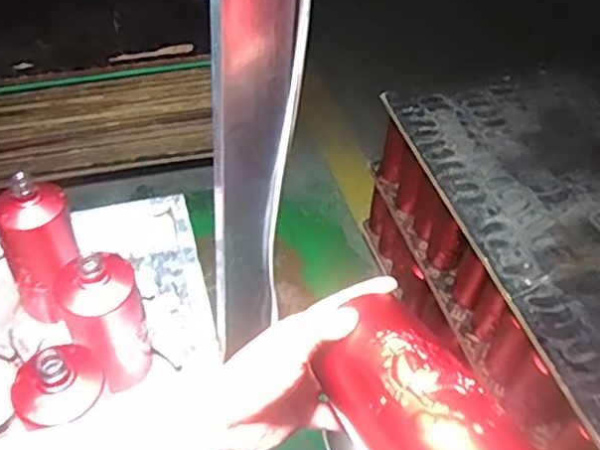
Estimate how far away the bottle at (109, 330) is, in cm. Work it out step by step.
Opposite edges: (86, 256), (127, 389)
Real size ≈ 15.9 cm
Apparent size = √((127 − 86)² + (389 − 256)²) = 139 px
Focal length ≈ 630 px
Depth = focal length × real size / apparent size = 630 × 15.9 / 139 = 72.1 cm
